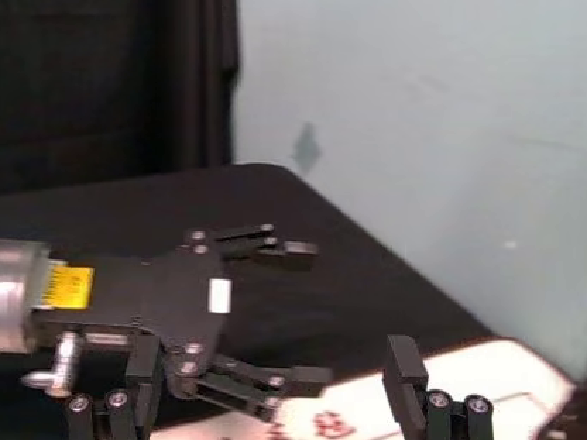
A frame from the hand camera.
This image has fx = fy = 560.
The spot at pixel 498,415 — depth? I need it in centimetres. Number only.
40
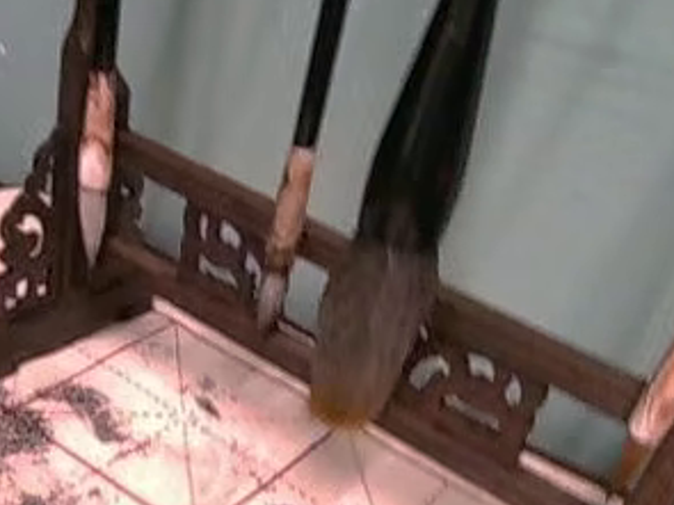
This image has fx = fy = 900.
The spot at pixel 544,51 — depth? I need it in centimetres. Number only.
36
